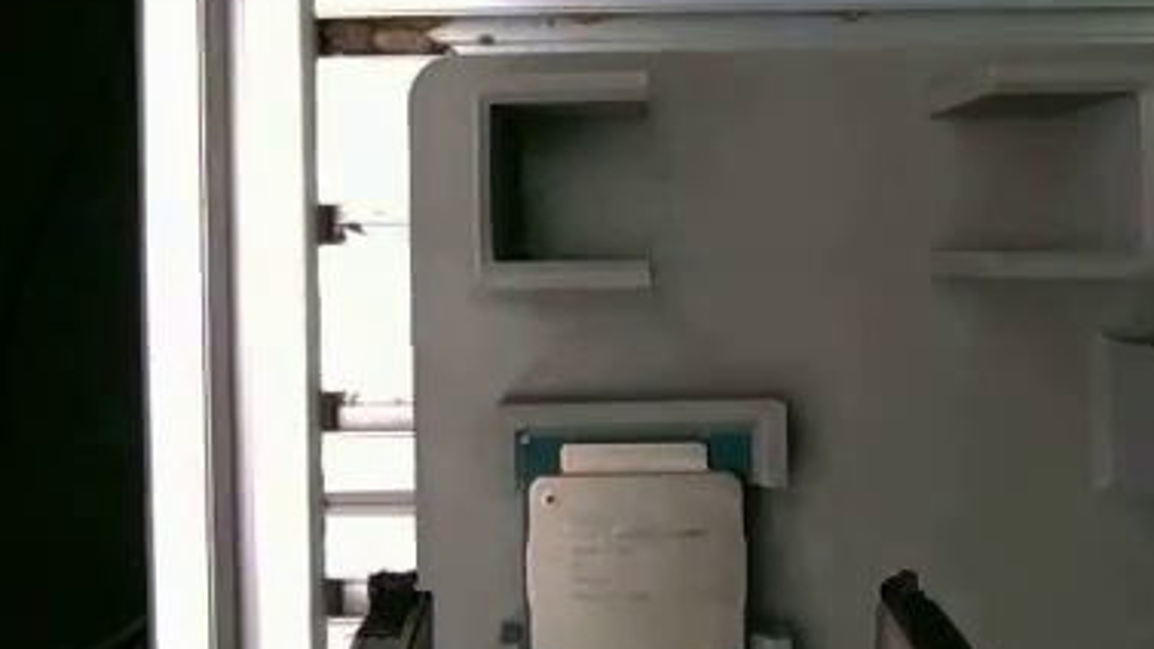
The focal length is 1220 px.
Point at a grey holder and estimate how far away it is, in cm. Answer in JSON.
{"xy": [1060, 197], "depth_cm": 25.0}
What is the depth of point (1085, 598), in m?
0.253
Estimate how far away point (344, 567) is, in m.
0.259
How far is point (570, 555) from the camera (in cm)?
23.7
